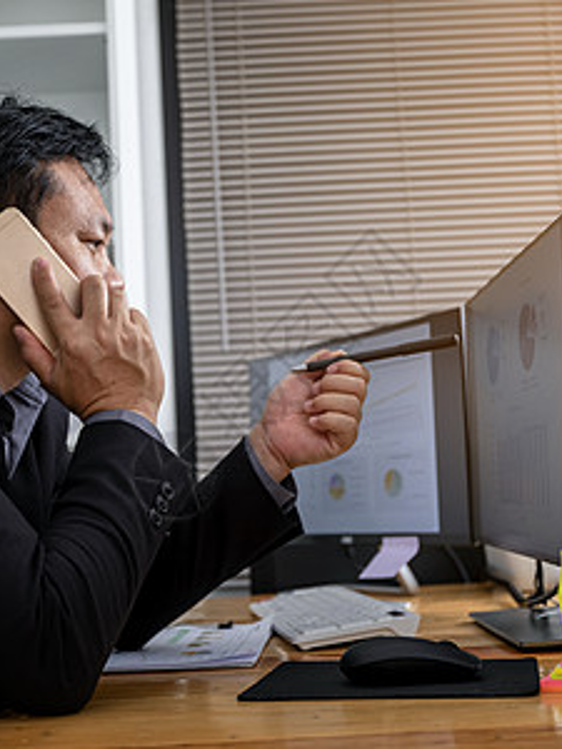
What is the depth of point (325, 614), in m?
1.345
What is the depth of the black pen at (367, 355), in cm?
147.1
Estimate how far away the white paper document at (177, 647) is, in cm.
119.6
